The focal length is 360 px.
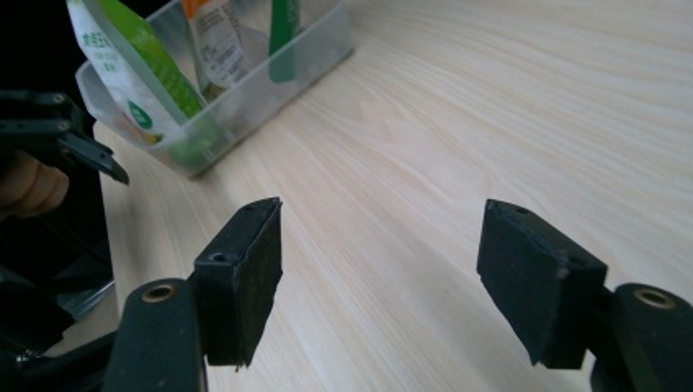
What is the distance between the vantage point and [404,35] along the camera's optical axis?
0.346 m

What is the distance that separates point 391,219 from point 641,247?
4.94 inches

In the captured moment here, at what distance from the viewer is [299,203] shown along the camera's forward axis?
0.263 metres

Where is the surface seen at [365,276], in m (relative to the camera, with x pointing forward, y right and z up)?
(0.208, 0.011, -0.048)

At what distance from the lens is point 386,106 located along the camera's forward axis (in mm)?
292

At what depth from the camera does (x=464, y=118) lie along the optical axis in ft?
0.833

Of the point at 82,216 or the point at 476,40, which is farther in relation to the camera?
the point at 82,216

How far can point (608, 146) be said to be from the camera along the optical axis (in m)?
0.201

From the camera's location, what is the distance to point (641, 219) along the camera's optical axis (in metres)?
0.172

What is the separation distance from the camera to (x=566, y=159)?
0.206 m

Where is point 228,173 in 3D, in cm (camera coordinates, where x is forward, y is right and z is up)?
(31.6, -10.5, 1.9)

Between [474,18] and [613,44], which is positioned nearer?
[613,44]

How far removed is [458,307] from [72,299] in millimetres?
1450

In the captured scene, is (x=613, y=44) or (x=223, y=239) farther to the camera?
(x=613, y=44)

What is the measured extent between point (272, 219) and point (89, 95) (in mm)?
300

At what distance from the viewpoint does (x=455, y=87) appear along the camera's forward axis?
277 mm

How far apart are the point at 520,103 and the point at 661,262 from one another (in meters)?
0.128

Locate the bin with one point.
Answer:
[270, 90]
